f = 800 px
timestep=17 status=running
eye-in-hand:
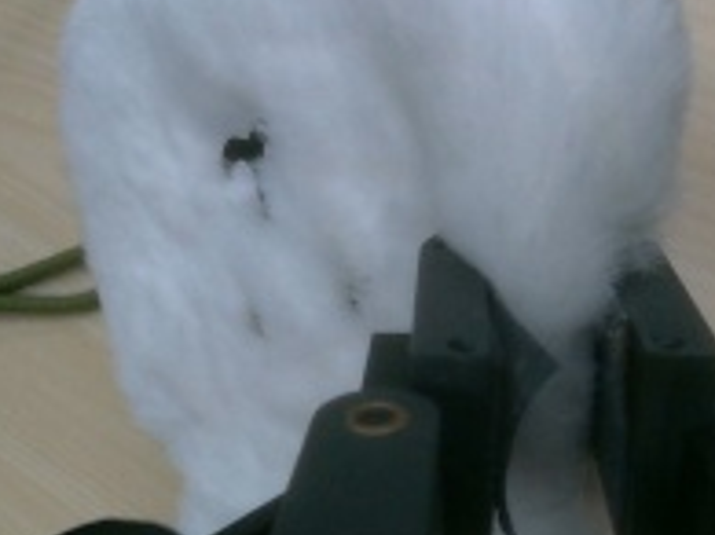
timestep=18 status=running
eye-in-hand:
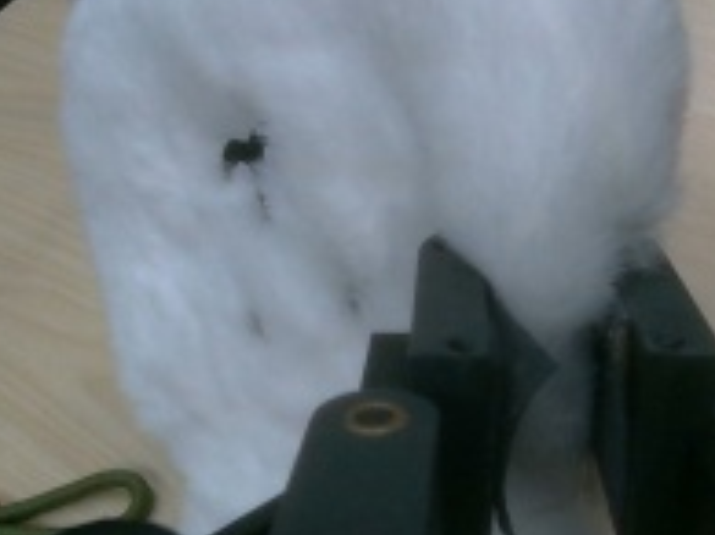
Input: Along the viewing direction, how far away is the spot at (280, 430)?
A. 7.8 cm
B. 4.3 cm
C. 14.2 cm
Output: C
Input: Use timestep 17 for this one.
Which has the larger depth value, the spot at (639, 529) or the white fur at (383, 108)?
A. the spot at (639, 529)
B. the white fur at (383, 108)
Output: B
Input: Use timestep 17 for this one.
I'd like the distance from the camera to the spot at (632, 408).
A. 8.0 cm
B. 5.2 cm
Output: A
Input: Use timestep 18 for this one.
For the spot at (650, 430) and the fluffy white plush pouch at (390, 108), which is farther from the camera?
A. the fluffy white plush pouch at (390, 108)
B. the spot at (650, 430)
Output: A
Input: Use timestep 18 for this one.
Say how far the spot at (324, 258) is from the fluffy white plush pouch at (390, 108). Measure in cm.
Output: 2.9 cm
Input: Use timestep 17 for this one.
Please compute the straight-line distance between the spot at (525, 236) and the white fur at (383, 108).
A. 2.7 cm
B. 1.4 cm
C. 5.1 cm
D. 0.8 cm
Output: A
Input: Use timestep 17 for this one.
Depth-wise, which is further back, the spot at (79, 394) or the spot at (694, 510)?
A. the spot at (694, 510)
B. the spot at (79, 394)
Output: B
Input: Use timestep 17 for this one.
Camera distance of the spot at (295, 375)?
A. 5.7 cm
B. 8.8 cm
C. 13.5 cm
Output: C
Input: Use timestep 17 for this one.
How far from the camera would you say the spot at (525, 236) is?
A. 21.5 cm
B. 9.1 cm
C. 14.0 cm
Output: B
